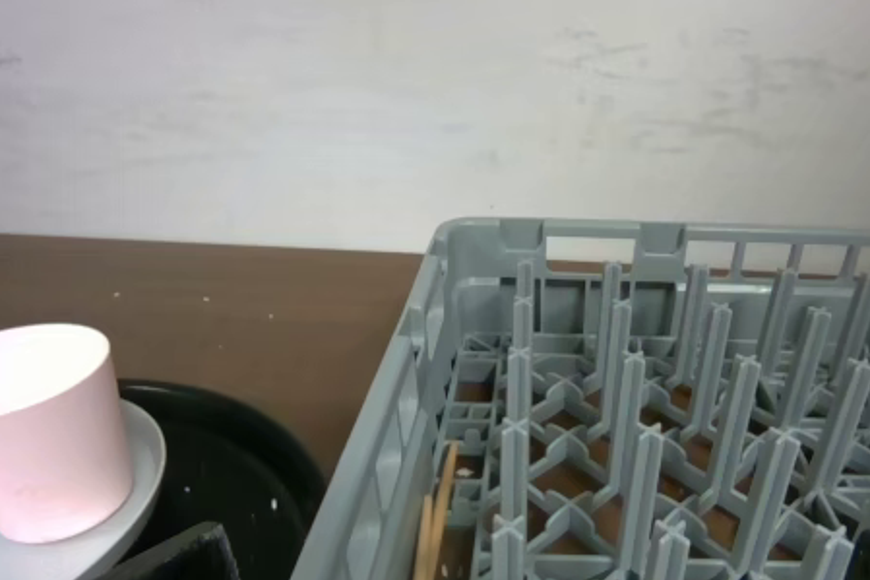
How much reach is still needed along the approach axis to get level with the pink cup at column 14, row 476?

0.141 m

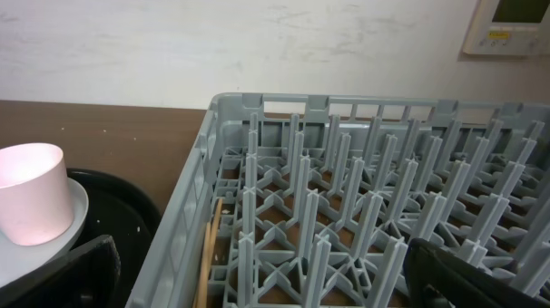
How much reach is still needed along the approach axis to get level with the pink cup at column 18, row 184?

0.140 m

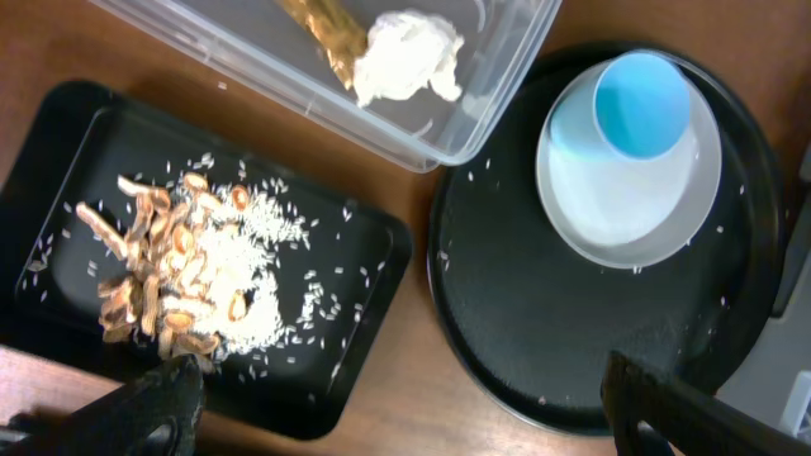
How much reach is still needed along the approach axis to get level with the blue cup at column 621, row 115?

0.254 m

